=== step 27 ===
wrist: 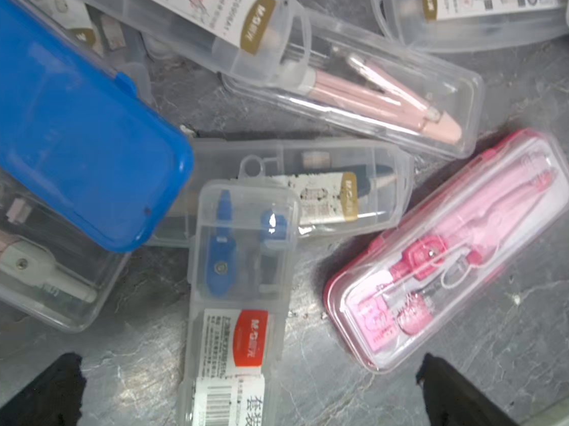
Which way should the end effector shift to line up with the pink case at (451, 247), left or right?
I'm going with right.
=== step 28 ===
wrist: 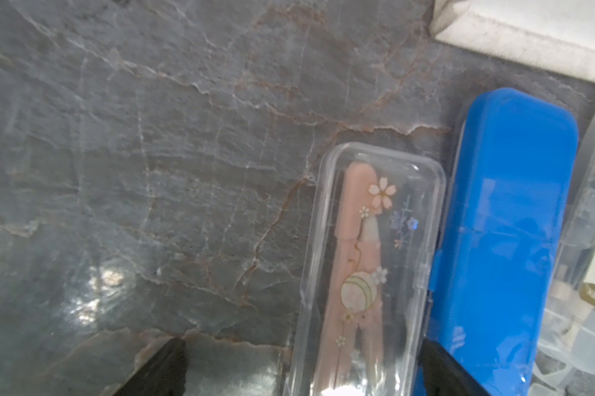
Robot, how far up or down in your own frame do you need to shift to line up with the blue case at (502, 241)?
Roughly 2.4 centimetres up.
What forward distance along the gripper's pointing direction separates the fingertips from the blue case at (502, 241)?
Around 2.6 centimetres forward.
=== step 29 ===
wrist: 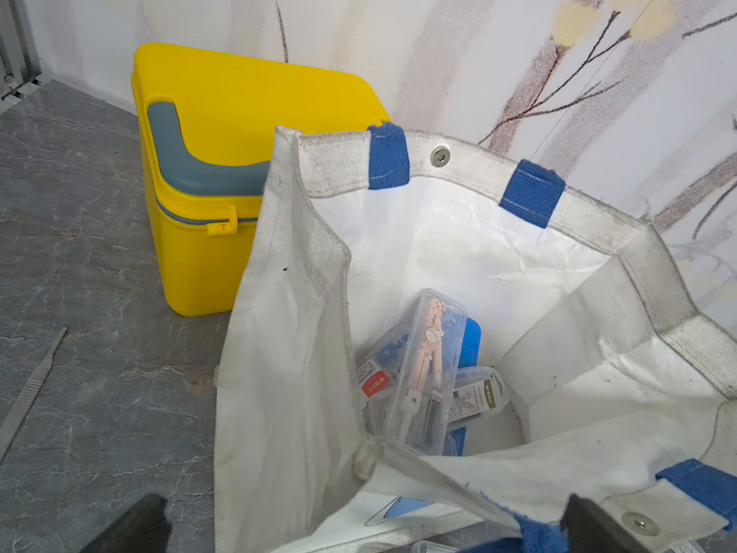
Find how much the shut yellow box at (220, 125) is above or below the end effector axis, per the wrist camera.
It's 6.1 centimetres up.
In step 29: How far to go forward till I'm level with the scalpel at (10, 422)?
13.4 centimetres.
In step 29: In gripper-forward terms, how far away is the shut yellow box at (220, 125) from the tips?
Around 22.9 centimetres forward.
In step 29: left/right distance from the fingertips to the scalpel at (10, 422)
For the scalpel at (10, 422): 23.6 centimetres to the left.
